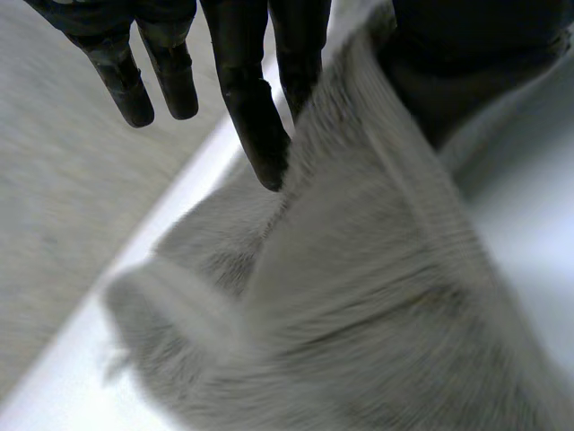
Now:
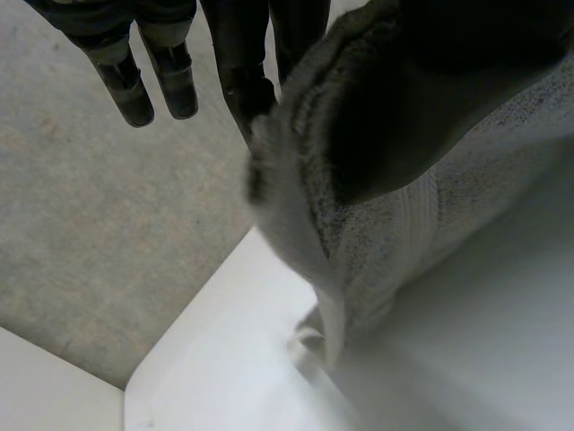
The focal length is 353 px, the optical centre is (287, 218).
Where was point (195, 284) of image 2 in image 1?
[53, 324]
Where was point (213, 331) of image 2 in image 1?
[57, 391]
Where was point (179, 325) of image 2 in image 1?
[25, 388]
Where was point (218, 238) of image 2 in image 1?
[82, 259]
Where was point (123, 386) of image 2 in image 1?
out of view
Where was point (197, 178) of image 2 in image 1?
[42, 181]
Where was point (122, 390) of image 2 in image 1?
out of view
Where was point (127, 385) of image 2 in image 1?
out of view
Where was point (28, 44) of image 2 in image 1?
out of view
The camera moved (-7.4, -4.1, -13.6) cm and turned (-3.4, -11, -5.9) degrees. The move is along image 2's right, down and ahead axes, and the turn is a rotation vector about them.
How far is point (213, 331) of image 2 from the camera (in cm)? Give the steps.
In image 1: (57, 391)
Lens distortion: small
With the camera's turn undone = (57, 391) rotated by (3.4, 11, 5.9) degrees = (135, 332)
Parallax in x = 135 - 213 = -78 px
Pixels from centre = 135 - 287 = -152 px
Depth = (focal length * move right - pixels from centre * move ahead) / parallax = (353 * (-7.4) - (-152) * (-13.6)) / (-78) = (-2612.2 - 2067.2) / (-78) = -4679.4 / (-78) = 60.0 cm
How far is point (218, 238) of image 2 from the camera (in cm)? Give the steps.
In image 1: (82, 259)
Lens distortion: small
With the camera's turn undone = (82, 259) rotated by (3.4, 11, 5.9) degrees = (163, 219)
Parallax in x = 163 - 218 = -55 px
Pixels from centre = 163 - 287 = -124 px
Depth = (focal length * move right - pixels from centre * move ahead) / parallax = (353 * (-7.4) - (-124) * (-13.6)) / (-55) = (-2612.2 - 1686.4) / (-55) = -4298.6 / (-55) = 78.2 cm
